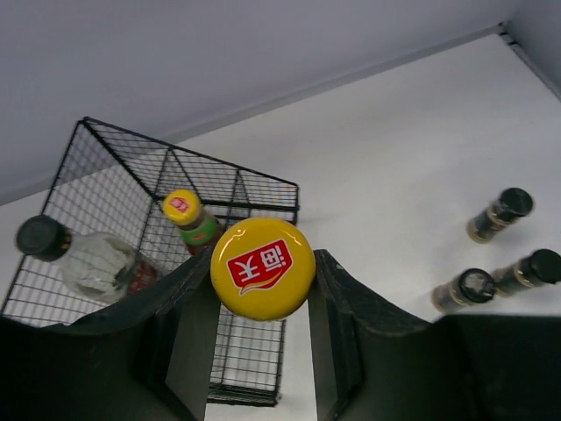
Who's farther from the camera here, pixel (431,187) or pixel (230,318)? Use a full sentence.
Between pixel (230,318) and pixel (431,187), the one that lies farther from the camera is pixel (431,187).
What's the z-distance of pixel (370,263) from the camera? Use a full sentence.
The estimated depth of pixel (370,263) from the camera is 20.0 inches.
From this vantage point, how far off is pixel (479,226)? Use a full sentence.
In camera coordinates, pixel (479,226) has a depth of 19.0 inches.
What's the range from the camera to pixel (325,172)? Use a full sentence.
Pixel (325,172) sits 22.5 inches from the camera.
Work out how far pixel (352,111) is from the camera's viewpoint. Use a full sentence.
Looking through the camera, pixel (352,111) is about 24.3 inches away.
What is the depth value of pixel (407,74)? Use a full sentence.
The picture puts pixel (407,74) at a depth of 25.3 inches.
